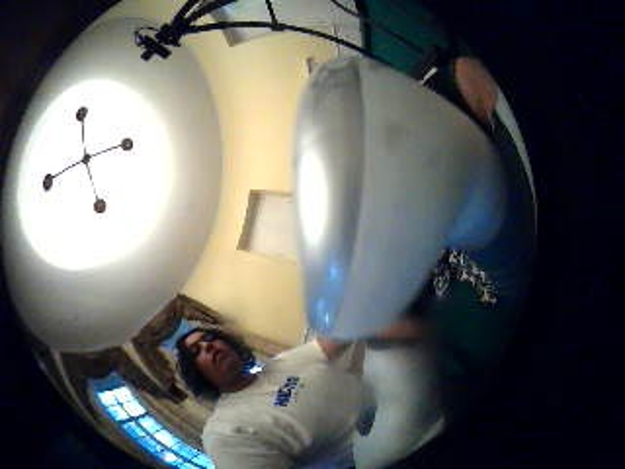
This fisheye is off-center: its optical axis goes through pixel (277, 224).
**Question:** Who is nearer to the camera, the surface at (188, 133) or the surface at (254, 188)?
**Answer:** the surface at (188, 133)

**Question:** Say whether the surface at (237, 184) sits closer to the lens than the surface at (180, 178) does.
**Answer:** no

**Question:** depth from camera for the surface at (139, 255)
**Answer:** about 6.9 ft

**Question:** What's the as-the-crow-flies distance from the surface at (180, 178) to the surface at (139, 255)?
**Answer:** about 5.7 ft

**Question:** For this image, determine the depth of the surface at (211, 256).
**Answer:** about 11.6 ft

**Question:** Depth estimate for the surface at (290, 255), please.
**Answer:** about 11.0 ft

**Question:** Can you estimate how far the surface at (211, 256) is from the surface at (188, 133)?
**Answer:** about 9.6 ft

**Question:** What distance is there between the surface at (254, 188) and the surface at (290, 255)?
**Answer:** about 6.1 ft

